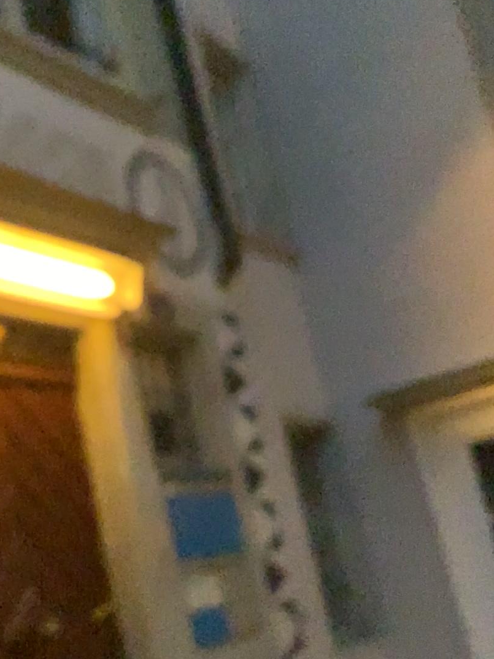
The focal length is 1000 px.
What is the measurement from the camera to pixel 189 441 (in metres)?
4.94

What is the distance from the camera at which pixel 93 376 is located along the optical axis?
14.8ft

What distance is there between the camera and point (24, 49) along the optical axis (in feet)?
15.8

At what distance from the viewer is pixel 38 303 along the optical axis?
421cm

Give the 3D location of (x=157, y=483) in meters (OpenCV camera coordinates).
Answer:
(-0.41, 0.71, 4.58)

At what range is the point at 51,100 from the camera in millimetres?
4857

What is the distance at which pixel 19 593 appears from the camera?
12.6 ft

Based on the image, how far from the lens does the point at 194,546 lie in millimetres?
4727

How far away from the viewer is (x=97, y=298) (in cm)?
460

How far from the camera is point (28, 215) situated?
4.16 metres
